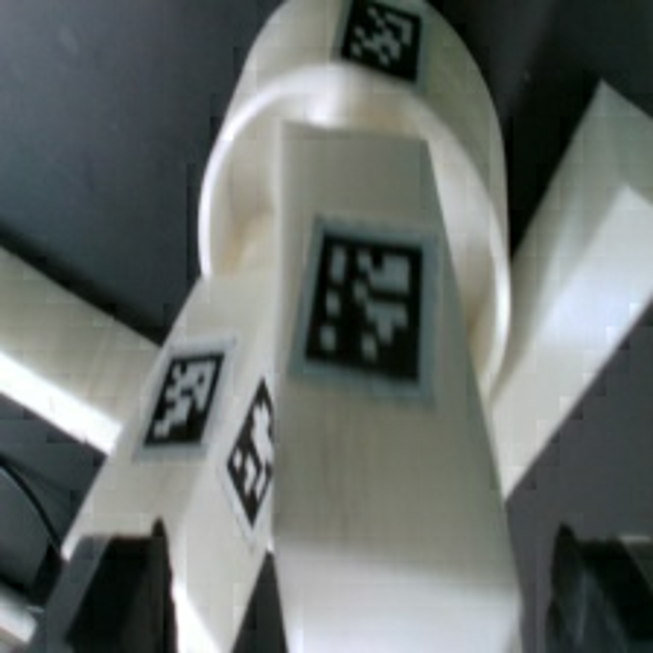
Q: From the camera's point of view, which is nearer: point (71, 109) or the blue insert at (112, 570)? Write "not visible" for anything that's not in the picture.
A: not visible
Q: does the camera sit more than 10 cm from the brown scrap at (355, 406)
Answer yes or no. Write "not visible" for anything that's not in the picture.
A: not visible
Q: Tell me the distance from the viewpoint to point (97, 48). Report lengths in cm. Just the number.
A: 16.7
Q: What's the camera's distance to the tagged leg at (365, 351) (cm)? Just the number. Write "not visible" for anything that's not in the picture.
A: 8.0
